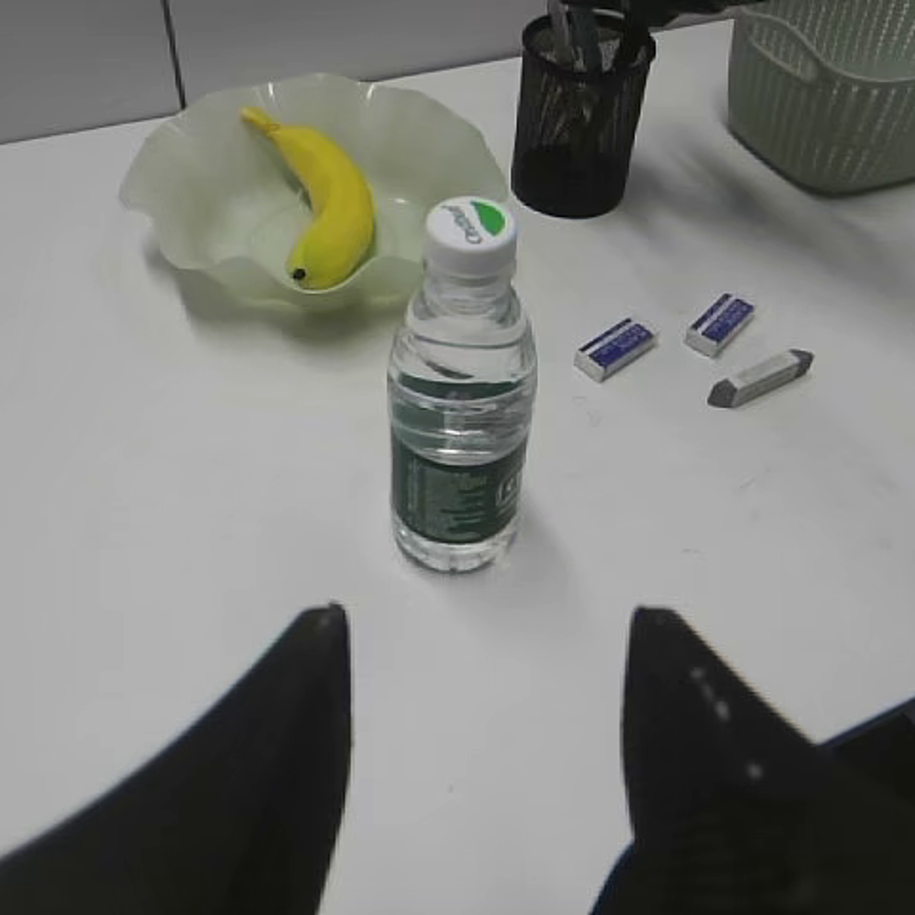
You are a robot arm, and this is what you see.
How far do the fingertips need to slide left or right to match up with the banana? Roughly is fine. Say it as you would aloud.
left: eight centimetres

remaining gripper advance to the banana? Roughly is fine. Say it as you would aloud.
forty-one centimetres

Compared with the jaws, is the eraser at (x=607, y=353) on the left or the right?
right

